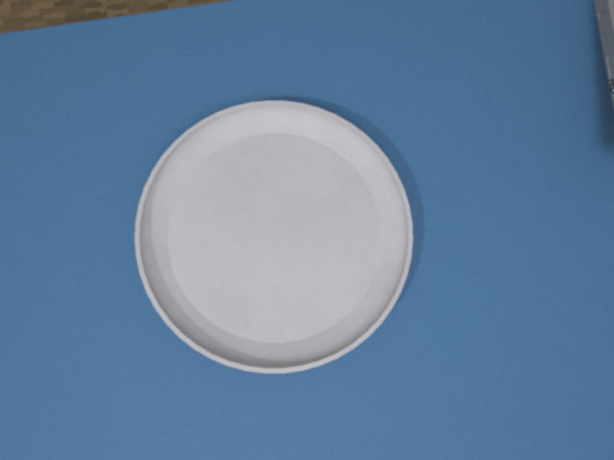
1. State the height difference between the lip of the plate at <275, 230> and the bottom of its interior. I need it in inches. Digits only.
0.7
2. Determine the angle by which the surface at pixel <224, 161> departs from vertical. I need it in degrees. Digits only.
90
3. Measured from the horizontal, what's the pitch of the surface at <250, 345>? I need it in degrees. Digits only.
22
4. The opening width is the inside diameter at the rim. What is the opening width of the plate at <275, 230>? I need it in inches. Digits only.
8.8
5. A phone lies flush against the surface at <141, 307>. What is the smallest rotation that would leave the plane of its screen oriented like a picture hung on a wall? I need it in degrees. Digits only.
90
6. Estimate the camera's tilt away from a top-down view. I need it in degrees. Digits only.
11
